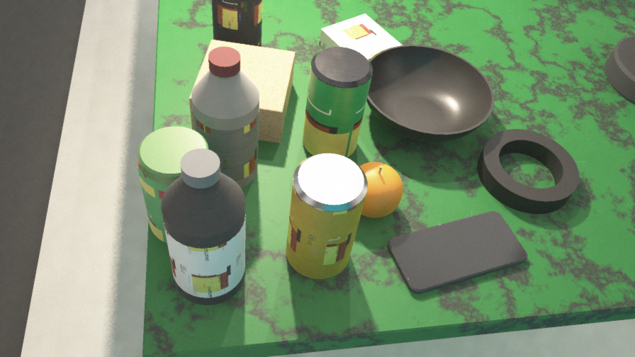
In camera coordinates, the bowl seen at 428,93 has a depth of 766 millimeters.
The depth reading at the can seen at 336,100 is 600 millimeters.
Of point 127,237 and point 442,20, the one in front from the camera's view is point 442,20.
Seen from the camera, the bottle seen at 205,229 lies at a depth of 455 millimeters.
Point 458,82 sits 756 millimeters from the camera.
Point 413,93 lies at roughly 764 millimeters from the camera.
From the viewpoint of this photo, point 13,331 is 1101 millimeters away.
